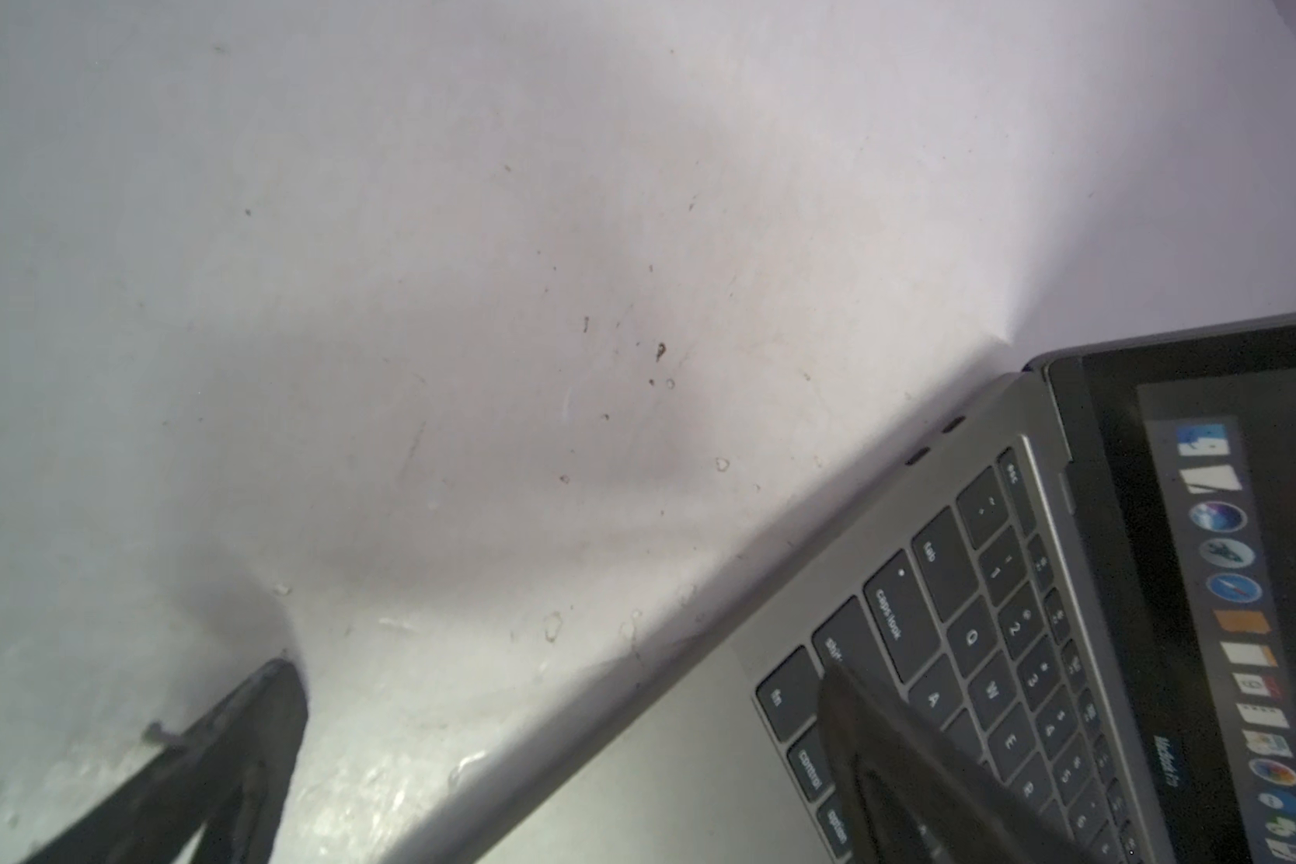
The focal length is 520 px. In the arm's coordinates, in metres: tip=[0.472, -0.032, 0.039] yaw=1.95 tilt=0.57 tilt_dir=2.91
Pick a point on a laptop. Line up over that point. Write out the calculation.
Laptop: at (1075, 577)
Where the gripper would land: (539, 642)
Offset right in the picture: about 0.168 m
Offset up in the picture: about -0.002 m
Picture right, in the arm's axes = (cos(yaw), sin(yaw)) = (cos(1.95), sin(1.95)) = (-0.370, 0.929)
Picture up, in the arm's axes = (-sin(yaw), cos(yaw)) = (-0.929, -0.370)
Move = offset right * picture right + offset up * picture up = 0.168 * (-0.370, 0.929) + (-0.002) * (-0.929, -0.370) = (-0.060, 0.157) m
Goal = tip + move = (0.472, -0.032) + (-0.060, 0.157) = (0.412, 0.125) m
Length of the move = sqrt((-0.060)^2 + 0.157^2) = 0.168 m
Lined up already (within 0.02 m)? 0.168 >= 0.02, so no
